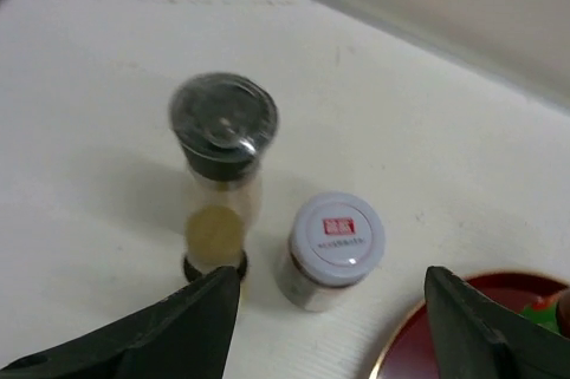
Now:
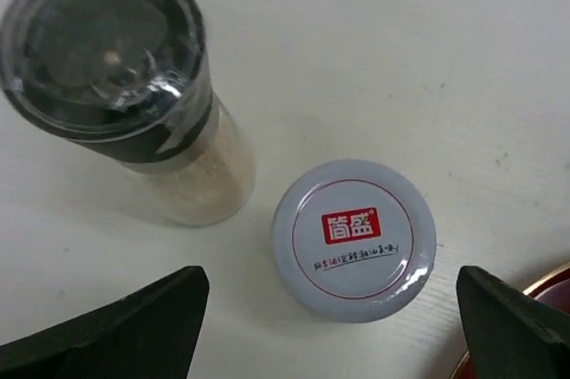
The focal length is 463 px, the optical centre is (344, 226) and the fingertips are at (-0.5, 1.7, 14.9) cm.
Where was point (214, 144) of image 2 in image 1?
[251, 183]
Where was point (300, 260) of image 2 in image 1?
[310, 241]
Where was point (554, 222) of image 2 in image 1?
[450, 257]
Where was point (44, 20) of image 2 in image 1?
[199, 98]
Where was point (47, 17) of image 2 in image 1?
[202, 97]
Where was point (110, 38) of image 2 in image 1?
[229, 112]
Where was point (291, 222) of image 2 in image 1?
[305, 221]
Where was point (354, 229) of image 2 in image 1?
[340, 228]
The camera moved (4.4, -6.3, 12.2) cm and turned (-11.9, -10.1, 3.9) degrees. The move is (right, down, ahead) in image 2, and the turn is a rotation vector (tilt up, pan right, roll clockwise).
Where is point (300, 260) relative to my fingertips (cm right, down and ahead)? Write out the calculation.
In image 1: (310, 241)
Lens distortion: small
Without the rotation = (310, 241) rotated by (11.9, 10.1, -3.9) degrees = (390, 143)
Parallax in y = 143 - 260 = -117 px
Pixels from centre = 143 - 226 = -83 px
Depth = (focal length × move down - pixels from centre × move ahead) / parallax = (463 × (-6.3) - (-83) × 12.2) / (-117) = (-2916.9 - (-1012.6)) / (-117) = -1904.3 / (-117) = 16.3 cm
Right of the camera = (x - centre x) × depth / focal length = (300 - 344) × 16.3 / 463 = -1.5 cm
Down from the camera = (y - centre y) × depth / focal length = (260 - 226) × 16.3 / 463 = 1.2 cm
From the fingertips = (right, down, depth) - fingertips = (-1.5, 1.2, 16.3) - (-0.5, 1.7, 14.9) = (-1.0, -0.5, 1.4) cm
Between the fingers? maybe
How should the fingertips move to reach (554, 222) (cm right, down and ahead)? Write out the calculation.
In image 1: (450, 257)
Lens distortion: small
Without the rotation = (450, 257) rotated by (11.9, 10.1, -3.9) degrees = (541, 148)
Parallax in y = 148 - 222 = -74 px
Pixels from centre = 148 - 226 = -78 px
Depth = (focal length × move down - pixels from centre × move ahead) / parallax = (463 × (-6.3) - (-78) × 12.2) / (-74) = (-2916.9 - (-951.6)) / (-74) = -1965.3 / (-74) = 26.6 cm
Right of the camera = (x - centre x) × depth / focal length = (554 - 344) × 26.6 / 463 = 12.1 cm
Down from the camera = (y - centre y) × depth / focal length = (222 - 226) × 26.6 / 463 = -0.2 cm
From the fingertips = (right, down, depth) - fingertips = (12.1, -0.2, 26.6) - (-0.5, 1.7, 14.9) = (12.6, -1.9, 11.7) cm
Between the fingers? no
